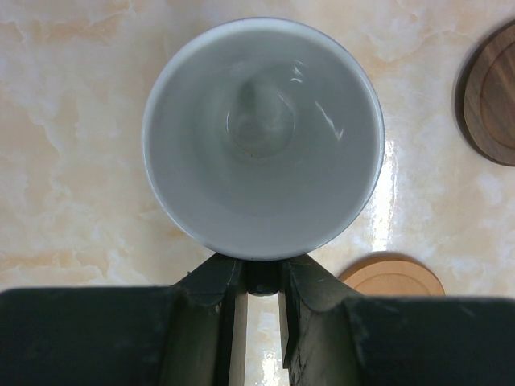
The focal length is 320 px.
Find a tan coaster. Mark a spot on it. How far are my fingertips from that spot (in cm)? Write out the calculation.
Where the fingertips would meet: at (263, 234), depth: about 14.9 cm
Tan coaster: at (389, 273), depth: about 21.6 cm
Ahead = object depth - fingertip depth = 21.6 - 14.9 = 6.7 cm
Right of the fingertips: about 8.7 cm
Down from the fingertips: about 3.6 cm
Total distance = sqrt(ahead^2 + right^2 + down^2) = sqrt(6.7^2 + 8.7^2 + 3.6^2) = 11.6 cm
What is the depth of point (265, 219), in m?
0.110
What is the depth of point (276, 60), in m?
0.102
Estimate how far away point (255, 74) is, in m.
0.118
